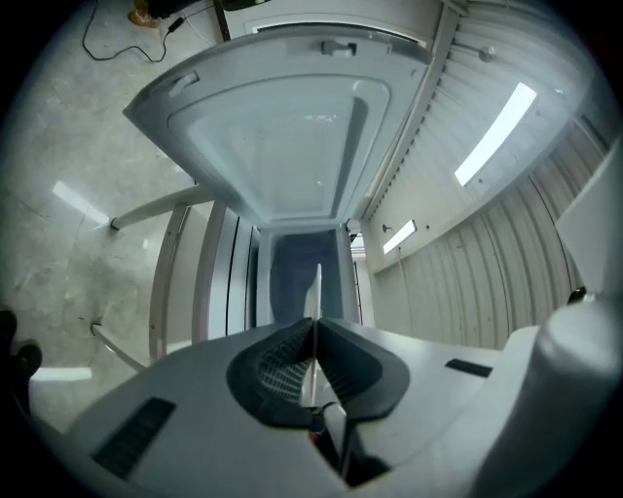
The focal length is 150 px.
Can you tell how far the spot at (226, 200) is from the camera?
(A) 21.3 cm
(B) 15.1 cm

A

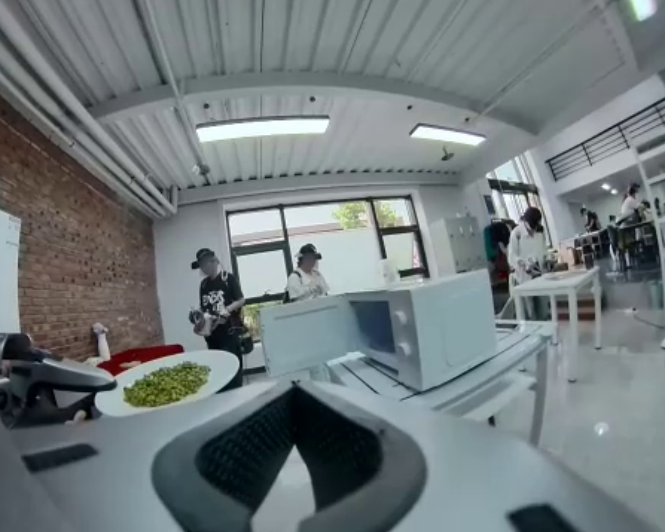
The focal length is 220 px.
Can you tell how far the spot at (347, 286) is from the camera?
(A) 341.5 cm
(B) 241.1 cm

A

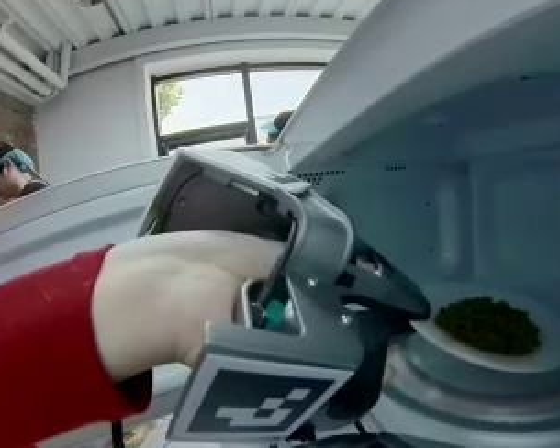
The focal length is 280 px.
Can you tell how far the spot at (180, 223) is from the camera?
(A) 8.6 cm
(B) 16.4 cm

B

